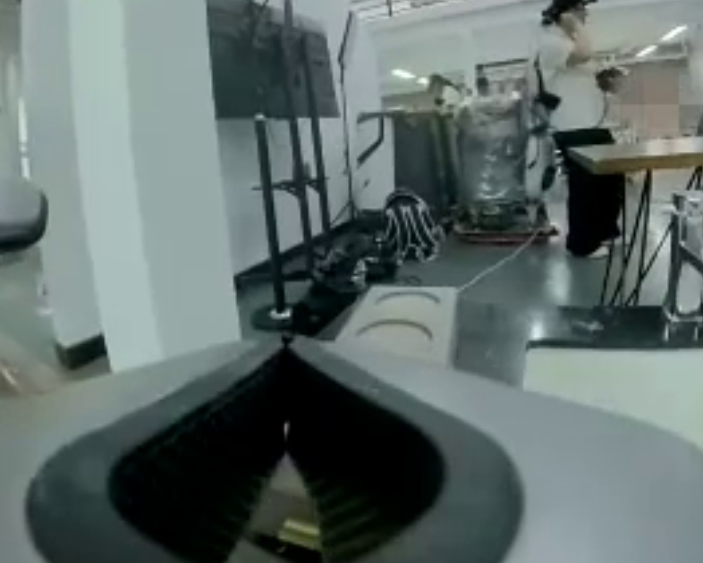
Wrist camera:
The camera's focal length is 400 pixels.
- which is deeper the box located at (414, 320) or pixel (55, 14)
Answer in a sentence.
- Checking the box located at (414, 320) against pixel (55, 14), the farther from the camera turns out to be pixel (55, 14).
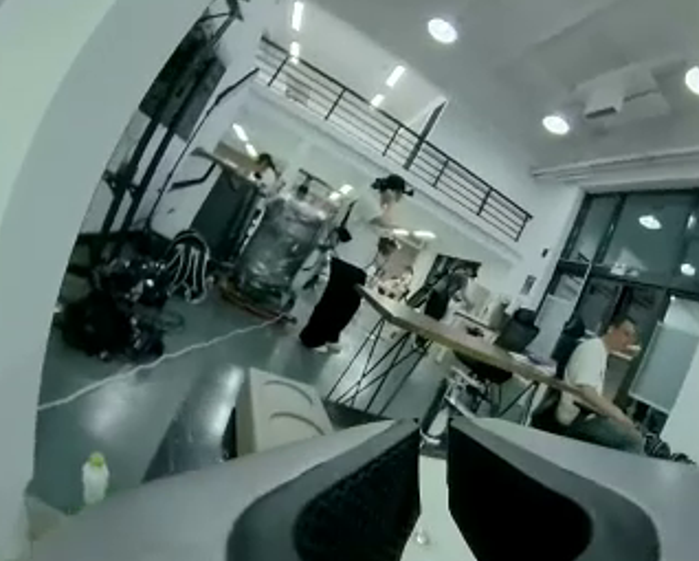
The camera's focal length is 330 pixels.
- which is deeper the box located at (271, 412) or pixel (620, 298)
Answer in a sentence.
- Checking the box located at (271, 412) against pixel (620, 298), the farther from the camera turns out to be pixel (620, 298).
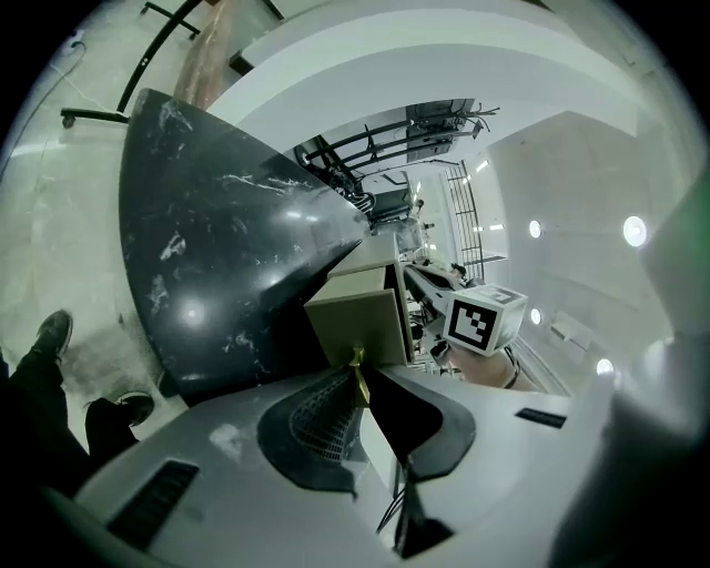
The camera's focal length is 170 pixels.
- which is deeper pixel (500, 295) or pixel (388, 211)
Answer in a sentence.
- Checking pixel (500, 295) against pixel (388, 211), the farther from the camera turns out to be pixel (388, 211).
